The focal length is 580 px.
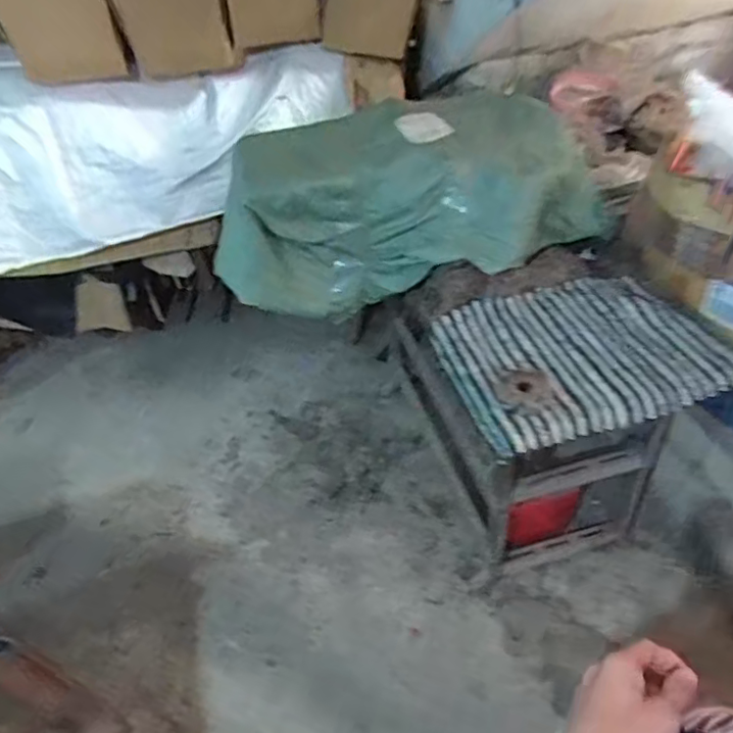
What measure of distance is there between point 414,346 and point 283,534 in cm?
67.9

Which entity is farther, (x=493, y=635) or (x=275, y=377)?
(x=275, y=377)

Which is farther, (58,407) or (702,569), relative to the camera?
(58,407)

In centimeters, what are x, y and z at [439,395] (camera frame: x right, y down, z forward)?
(20.6, 8.2, 165.2)

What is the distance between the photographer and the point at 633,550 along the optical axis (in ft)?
5.189

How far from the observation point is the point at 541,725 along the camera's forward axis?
4.430ft

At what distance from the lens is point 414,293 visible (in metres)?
1.245

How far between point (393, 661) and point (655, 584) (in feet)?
2.392

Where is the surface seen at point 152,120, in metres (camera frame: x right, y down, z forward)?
(-0.586, -0.673, 1.602)

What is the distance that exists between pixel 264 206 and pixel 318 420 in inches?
39.70

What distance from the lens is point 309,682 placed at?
55.93 inches

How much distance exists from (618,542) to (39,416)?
1960 mm

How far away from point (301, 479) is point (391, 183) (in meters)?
1.020

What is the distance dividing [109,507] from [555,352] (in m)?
1.391

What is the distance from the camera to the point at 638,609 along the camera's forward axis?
1527 millimetres

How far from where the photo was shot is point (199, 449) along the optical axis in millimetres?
2029

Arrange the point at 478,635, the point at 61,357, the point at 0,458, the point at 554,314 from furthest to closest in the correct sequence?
the point at 61,357
the point at 0,458
the point at 478,635
the point at 554,314

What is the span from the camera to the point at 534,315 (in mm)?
1167

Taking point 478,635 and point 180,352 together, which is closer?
point 478,635

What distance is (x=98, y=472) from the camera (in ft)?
6.569

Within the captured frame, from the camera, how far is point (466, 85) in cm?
176.4

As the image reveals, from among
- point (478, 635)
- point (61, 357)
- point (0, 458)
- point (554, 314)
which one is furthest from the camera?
point (61, 357)

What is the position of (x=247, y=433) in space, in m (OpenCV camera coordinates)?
(-0.410, 0.231, 2.014)
